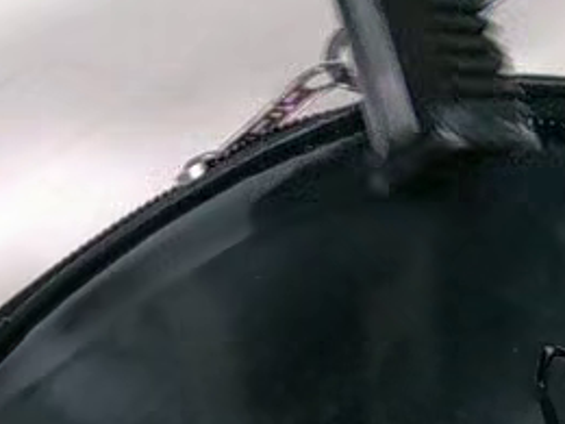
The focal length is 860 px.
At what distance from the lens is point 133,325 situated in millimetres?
125

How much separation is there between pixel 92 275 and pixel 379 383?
1.85 inches

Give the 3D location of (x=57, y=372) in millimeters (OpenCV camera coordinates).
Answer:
(-32, 23, 119)

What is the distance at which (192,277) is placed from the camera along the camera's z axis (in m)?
0.129

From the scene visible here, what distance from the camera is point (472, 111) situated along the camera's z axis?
4.63 inches

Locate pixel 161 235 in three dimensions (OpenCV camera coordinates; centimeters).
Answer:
(-1.9, 0.4, 13.4)

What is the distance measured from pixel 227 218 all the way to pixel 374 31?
35 mm

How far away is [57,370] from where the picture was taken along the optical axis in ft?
0.391

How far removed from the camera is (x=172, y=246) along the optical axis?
0.132 m

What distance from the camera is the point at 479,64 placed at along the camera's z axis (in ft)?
0.393

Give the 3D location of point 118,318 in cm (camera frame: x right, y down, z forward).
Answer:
(-2.4, 1.6, 12.5)

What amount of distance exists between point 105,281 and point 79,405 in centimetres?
2.2

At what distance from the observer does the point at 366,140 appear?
13.4 cm

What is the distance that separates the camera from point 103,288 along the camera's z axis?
129 millimetres

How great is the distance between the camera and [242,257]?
0.130 m
